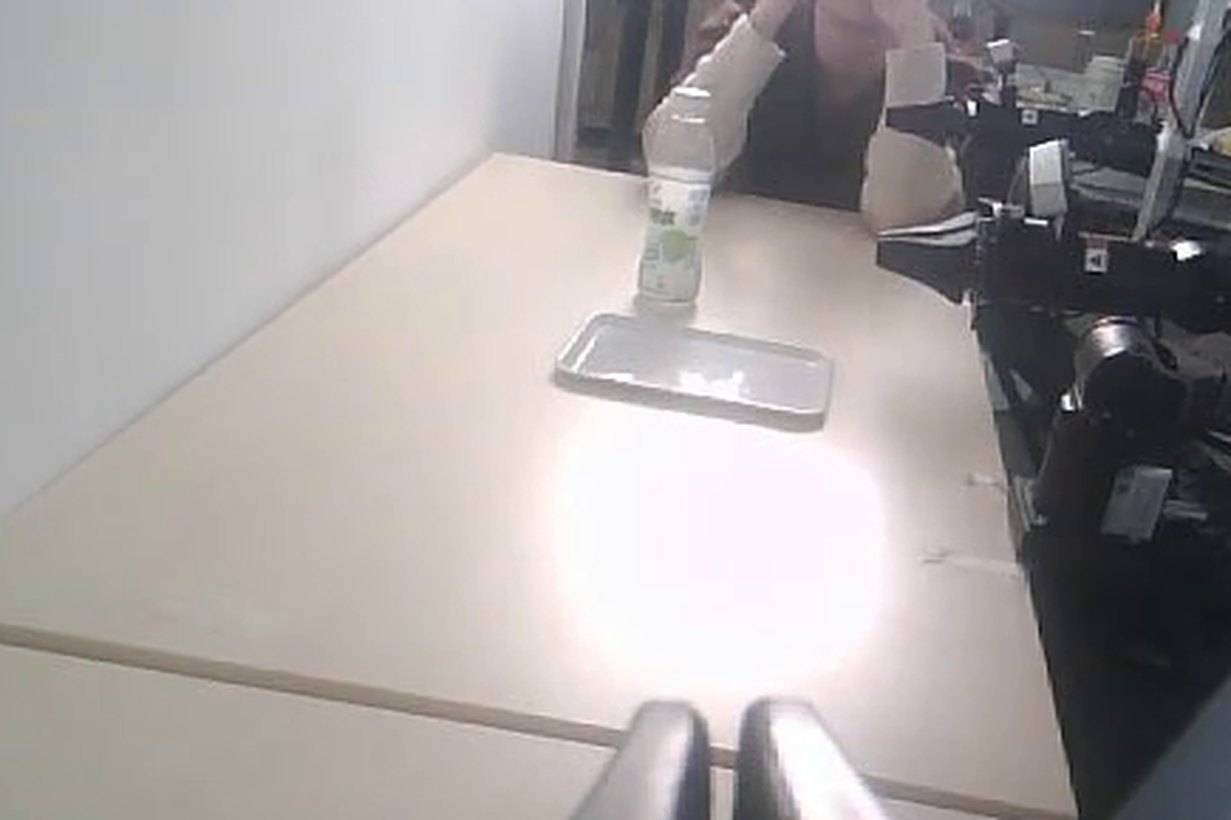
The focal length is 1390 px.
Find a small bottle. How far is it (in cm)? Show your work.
Location: (680, 162)
Edge pixels: (670, 304), (688, 87)
Apparent size = √((688 - 670)² + (304 - 87)²) = 218 px
Physical size ≈ 13.4 cm
Depth = focal length · physical size / apparent size = 1390 · 13.4 / 218 = 85.4 cm
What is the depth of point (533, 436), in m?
0.712
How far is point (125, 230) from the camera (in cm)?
63.2
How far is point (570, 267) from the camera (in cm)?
96.2
